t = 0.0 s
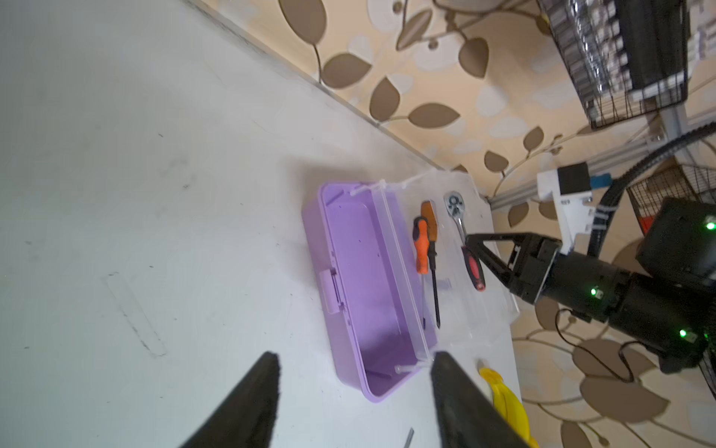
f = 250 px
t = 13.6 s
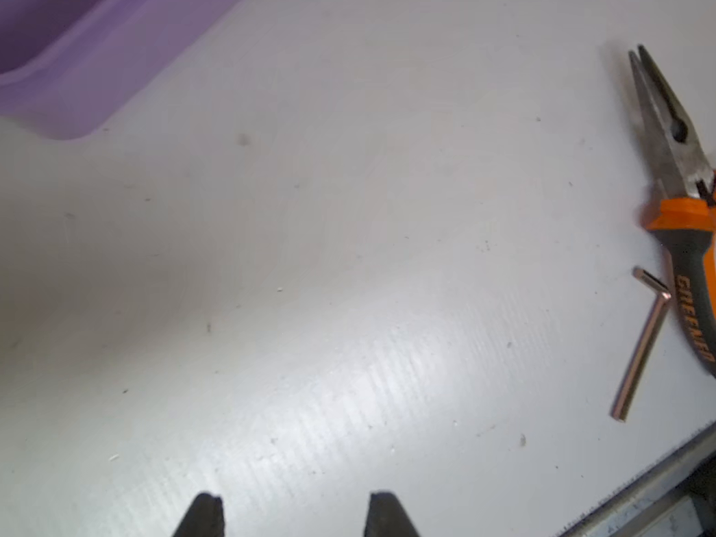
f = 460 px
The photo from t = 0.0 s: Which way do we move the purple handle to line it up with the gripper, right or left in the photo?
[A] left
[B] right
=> B
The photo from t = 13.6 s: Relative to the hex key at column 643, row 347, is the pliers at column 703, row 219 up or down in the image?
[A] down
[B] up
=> B
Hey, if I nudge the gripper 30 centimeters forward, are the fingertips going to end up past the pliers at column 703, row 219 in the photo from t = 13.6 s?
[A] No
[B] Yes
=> B
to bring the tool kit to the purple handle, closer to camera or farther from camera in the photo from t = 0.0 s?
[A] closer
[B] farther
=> A
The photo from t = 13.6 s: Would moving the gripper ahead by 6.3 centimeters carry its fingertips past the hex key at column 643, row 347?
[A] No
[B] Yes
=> A
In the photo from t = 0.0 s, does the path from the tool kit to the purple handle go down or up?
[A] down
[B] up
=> A
